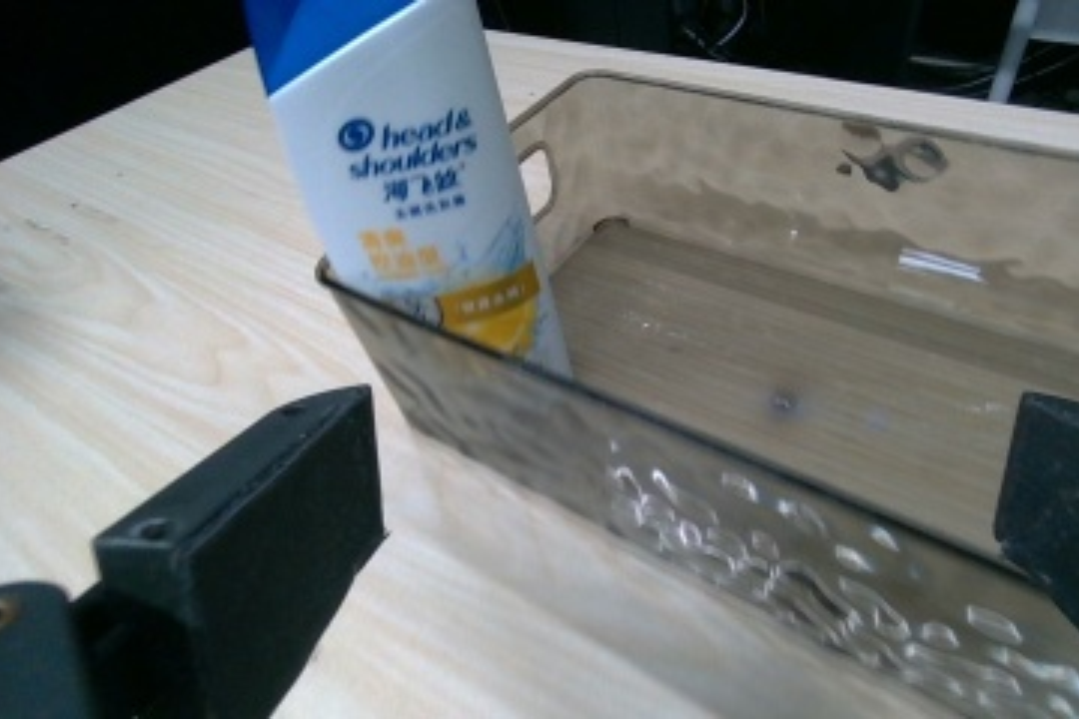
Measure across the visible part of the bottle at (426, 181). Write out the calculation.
Real size ≈ 5.6 cm
Endpoints: (310, 212), (512, 159)
Size in the image = √((512 - 310)² + (212 - 159)²) = 209 px
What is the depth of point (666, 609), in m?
0.197
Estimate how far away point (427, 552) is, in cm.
21.8
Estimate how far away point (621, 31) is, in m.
1.359
